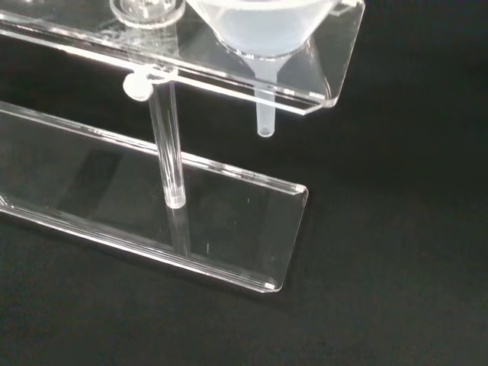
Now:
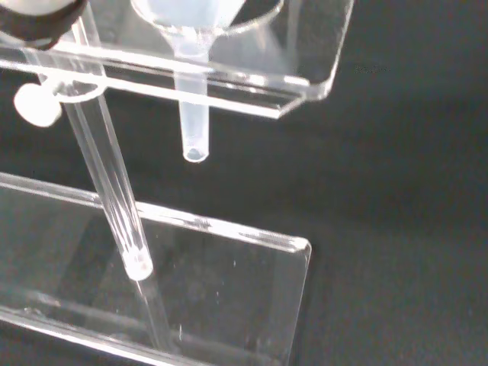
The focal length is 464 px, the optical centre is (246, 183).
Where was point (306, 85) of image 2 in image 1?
[323, 98]
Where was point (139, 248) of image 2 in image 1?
[178, 186]
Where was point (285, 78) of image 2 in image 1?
[309, 93]
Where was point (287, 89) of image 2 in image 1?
[310, 99]
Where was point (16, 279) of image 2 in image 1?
[79, 201]
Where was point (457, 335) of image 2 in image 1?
[411, 263]
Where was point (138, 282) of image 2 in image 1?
[173, 209]
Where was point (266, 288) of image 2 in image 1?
[271, 221]
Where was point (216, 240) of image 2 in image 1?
[234, 182]
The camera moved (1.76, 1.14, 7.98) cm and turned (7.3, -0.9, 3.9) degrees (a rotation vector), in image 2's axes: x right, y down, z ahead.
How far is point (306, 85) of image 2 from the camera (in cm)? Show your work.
Match in image 1: (323, 98)
Lens distortion: small
With the camera's turn undone = (323, 98) rotated by (-7.3, 0.9, -3.9) degrees = (325, 153)
Parallax in y = 153 - 85 = 68 px
Pixels from centre = 153 - 183 = -30 px
Depth = (focal length × move down - pixels from centre × move ahead) / parallax = (464 × 1.14 - (-30) × 7.98) / 68 = (528.96 - (-239.4)) / 68 = 768.36 / 68 = 11.3 cm
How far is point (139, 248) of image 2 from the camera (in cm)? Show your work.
Match in image 1: (178, 186)
Lens distortion: small
With the camera's turn undone = (178, 186) rotated by (-7.3, 0.9, -3.9) degrees = (187, 250)
Parallax in x = 187 - 139 = 48 px
Pixels from centre = 187 - 246 = -59 px
Depth = (focal length × move right - pixels from centre × move ahead) / parallax = (464 × 1.76 - (-59) × 7.98) / 48 = (816.64 - (-470.82)) / 48 = 1287.46 / 48 = 26.8 cm
